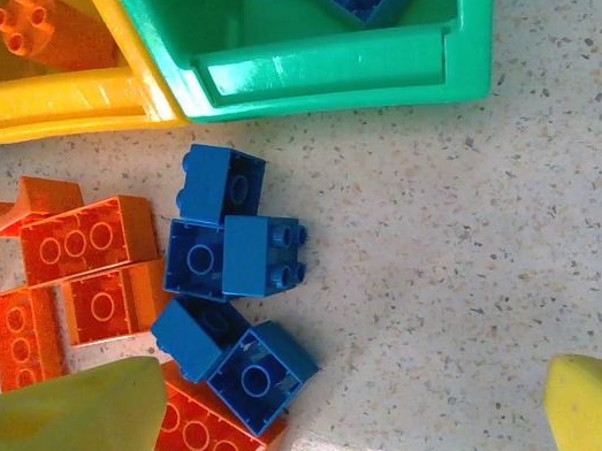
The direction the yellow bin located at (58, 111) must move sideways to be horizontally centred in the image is right.
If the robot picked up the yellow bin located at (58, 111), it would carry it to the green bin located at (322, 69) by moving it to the right in the frame.
